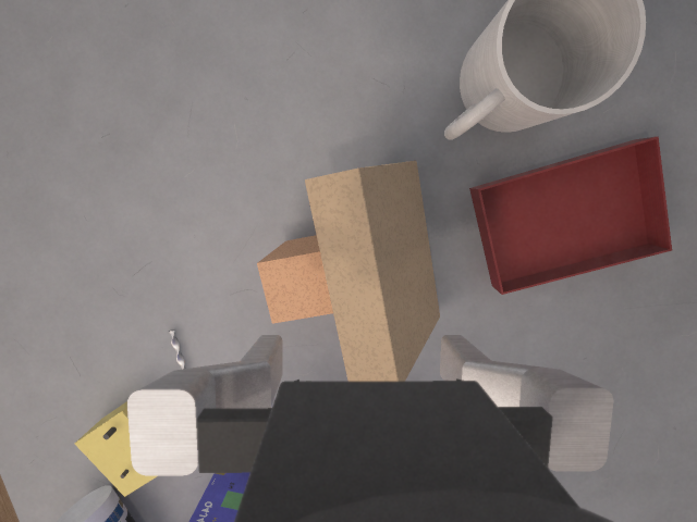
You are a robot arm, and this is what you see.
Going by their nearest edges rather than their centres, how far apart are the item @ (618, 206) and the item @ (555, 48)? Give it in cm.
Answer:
3.5
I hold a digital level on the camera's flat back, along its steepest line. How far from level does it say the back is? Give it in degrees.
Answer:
13
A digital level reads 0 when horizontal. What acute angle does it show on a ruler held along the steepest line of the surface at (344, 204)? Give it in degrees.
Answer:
23
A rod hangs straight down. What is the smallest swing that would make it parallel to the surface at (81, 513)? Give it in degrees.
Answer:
0
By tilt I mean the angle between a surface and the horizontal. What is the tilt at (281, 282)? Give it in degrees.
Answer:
0
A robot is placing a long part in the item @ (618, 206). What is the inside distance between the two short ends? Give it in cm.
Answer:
13.7
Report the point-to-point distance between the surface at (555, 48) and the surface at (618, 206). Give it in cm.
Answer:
14.4
